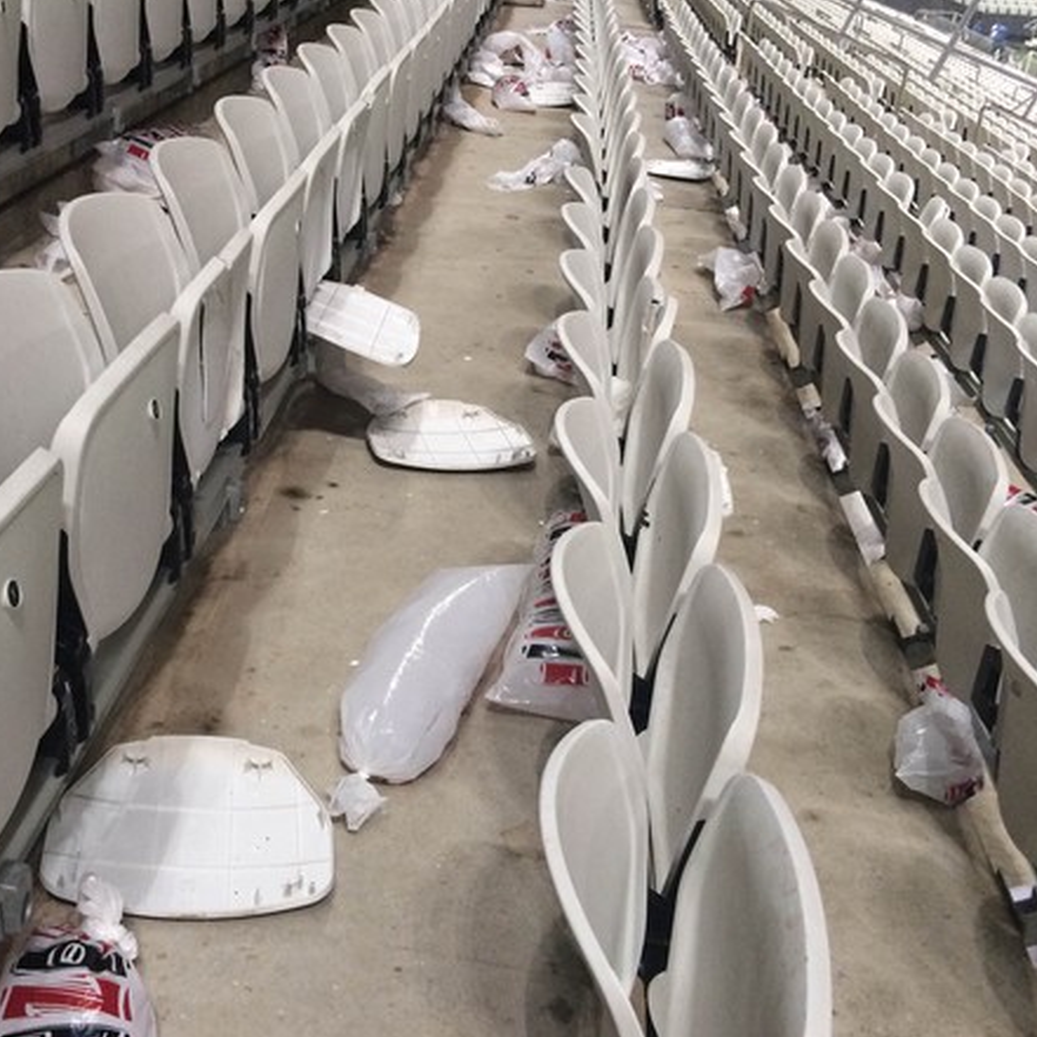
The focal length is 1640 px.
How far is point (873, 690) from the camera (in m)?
2.995
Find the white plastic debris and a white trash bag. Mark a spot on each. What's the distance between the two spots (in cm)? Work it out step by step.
White plastic debris: at (193, 831), depth ≈ 221.2 cm
White trash bag: at (424, 671), depth ≈ 256.8 cm
Gap in the image plane ≈ 36.7 cm
Depth gap = 256.8 - 221.2 = 35.6 cm
Total distance = sqrt(gap in the image plane^2 + depth gap^2) = sqrt(36.7^2 + 35.6^2) = 51.1 cm
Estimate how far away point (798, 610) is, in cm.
323.5
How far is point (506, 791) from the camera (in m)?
2.423
